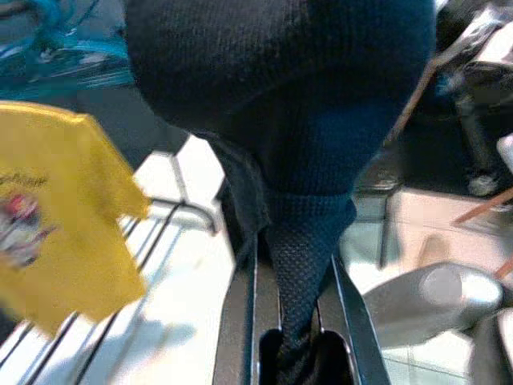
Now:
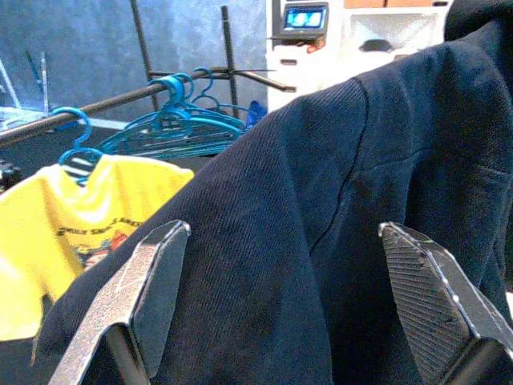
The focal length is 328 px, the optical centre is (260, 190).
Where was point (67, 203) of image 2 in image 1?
out of view
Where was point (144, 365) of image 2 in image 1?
on the gripper
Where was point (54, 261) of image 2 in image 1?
out of view
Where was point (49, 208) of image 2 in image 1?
out of view
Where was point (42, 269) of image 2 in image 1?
out of view
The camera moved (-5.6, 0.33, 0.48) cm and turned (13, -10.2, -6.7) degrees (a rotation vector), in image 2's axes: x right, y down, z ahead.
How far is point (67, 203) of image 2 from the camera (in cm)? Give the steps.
Same point in image 1: out of view, so can't triangulate
Estimated depth ≈ 50.8 cm
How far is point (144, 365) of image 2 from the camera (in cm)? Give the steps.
Same point in image 1: it moves with the camera, so can't triangulate
Estimated depth ≈ 7.2 cm
